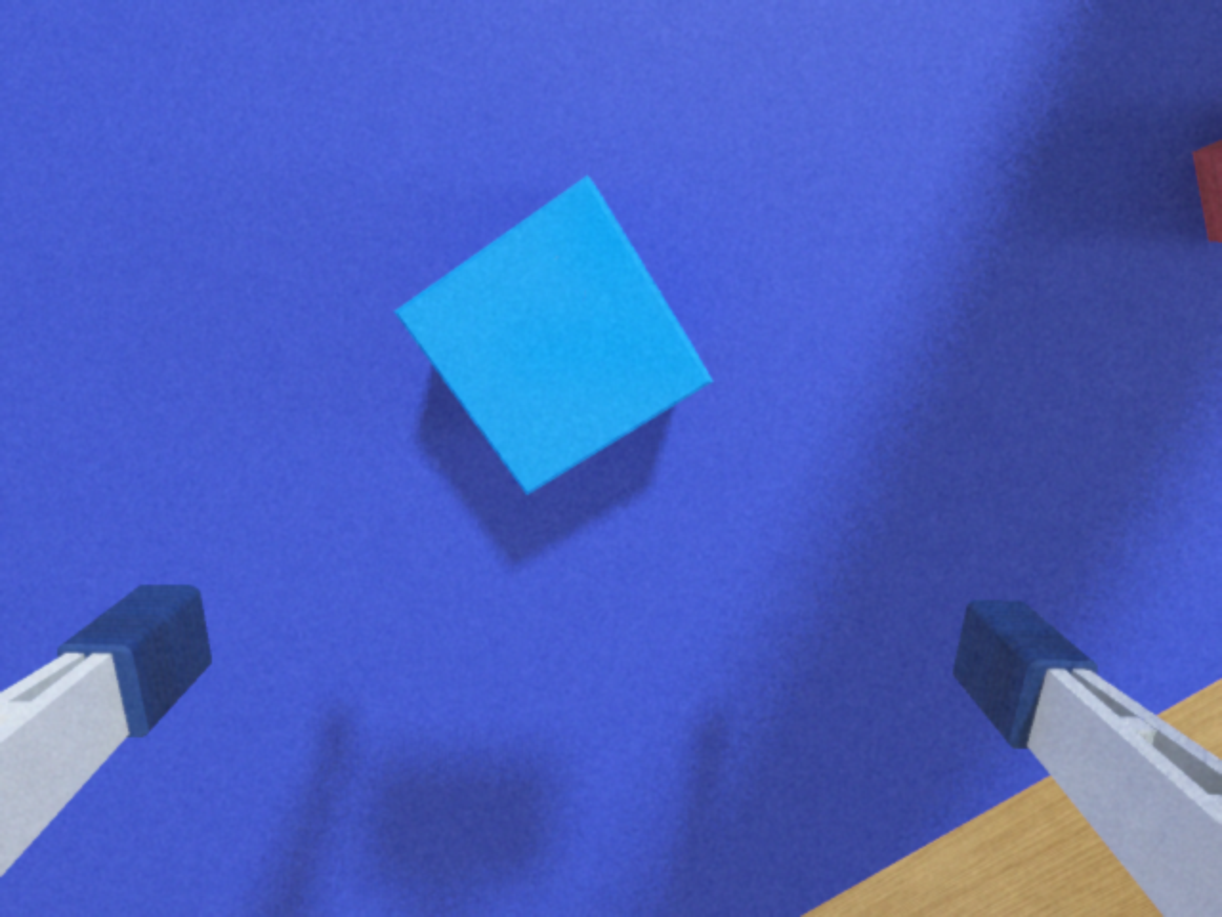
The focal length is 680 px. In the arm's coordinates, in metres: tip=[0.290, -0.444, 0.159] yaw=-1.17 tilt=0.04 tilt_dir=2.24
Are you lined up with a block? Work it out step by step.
Block: pixel (556, 339)
Where the gripper would land: (609, 423)
Error right in the picture ≈ -0.010 m
Error up in the picture ≈ 0.033 m
Picture right, in the arm's axes = (cos(yaw), sin(yaw)) = (cos(-1.17), sin(-1.17)) = (0.390, -0.921)
Picture up, in the arm's axes = (-sin(yaw), cos(yaw)) = (0.921, 0.390)
Move = error right * picture right + error up * picture up = -0.010 * (0.390, -0.921) + 0.033 * (0.921, 0.390) = (0.026, 0.022) m
Goal = tip + move = (0.290, -0.444) + (0.026, 0.022) = (0.316, -0.422) m
Length of the move = sqrt(0.026^2 + 0.022^2) = 0.034 m
Lined up (within 0.02 m)? 0.034 >= 0.02, so no
